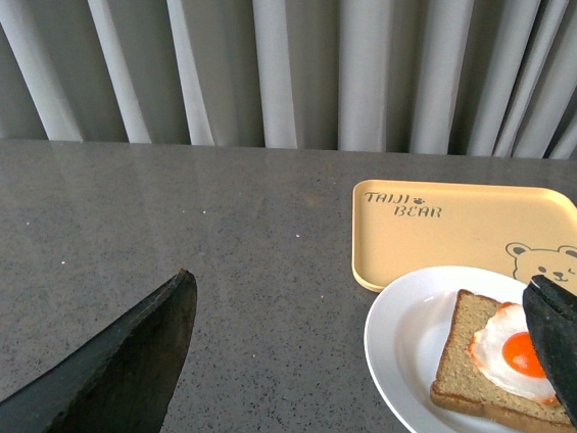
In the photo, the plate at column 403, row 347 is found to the right of the gripper.
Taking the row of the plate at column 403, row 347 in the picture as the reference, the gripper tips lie above it.
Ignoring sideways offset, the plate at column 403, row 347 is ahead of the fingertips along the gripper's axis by 16.9 cm.
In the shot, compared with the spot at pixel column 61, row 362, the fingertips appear higher.
